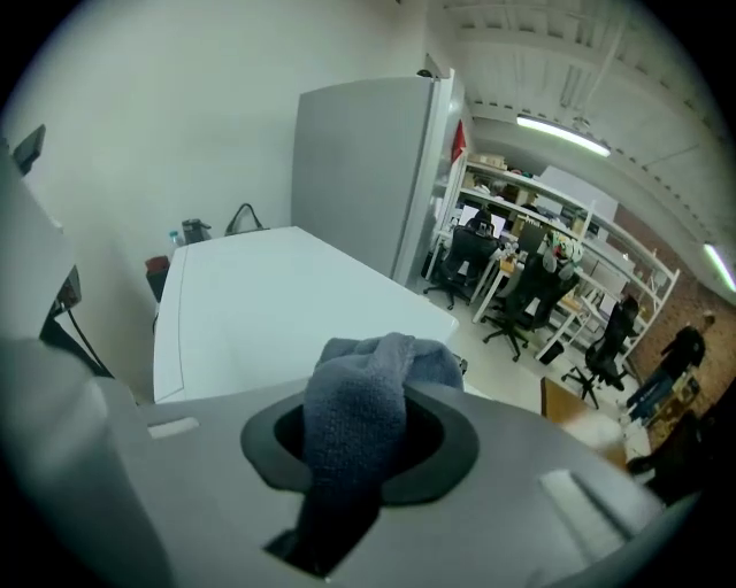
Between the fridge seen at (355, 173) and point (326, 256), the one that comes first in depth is point (326, 256).
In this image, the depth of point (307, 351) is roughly 0.125 metres.
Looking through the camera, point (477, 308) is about 2.065 metres away.
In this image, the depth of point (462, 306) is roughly 2.090 metres.
